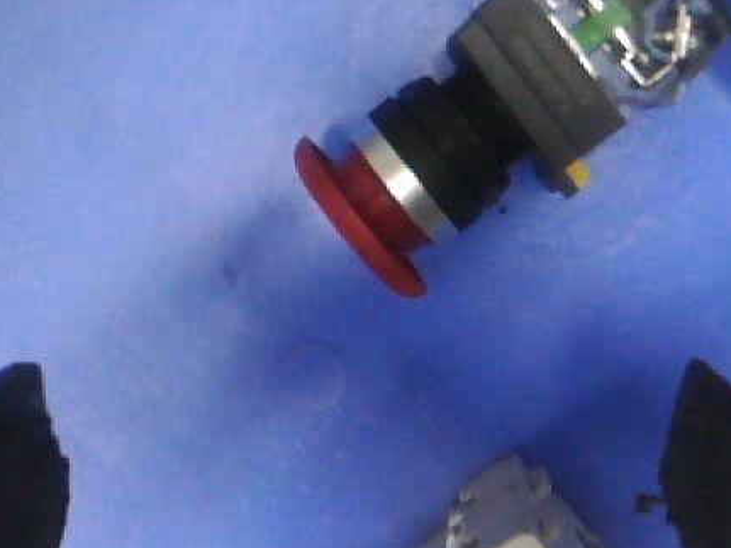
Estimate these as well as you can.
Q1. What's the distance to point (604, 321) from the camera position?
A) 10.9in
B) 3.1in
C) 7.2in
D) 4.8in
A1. C) 7.2in

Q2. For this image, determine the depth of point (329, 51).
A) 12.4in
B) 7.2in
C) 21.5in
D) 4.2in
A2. B) 7.2in

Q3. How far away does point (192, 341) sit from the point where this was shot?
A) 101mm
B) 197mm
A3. B) 197mm

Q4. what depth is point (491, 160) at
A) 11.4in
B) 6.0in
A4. B) 6.0in

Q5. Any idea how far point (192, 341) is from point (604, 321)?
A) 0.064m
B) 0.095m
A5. B) 0.095m

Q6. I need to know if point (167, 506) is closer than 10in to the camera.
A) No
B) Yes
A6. B) Yes

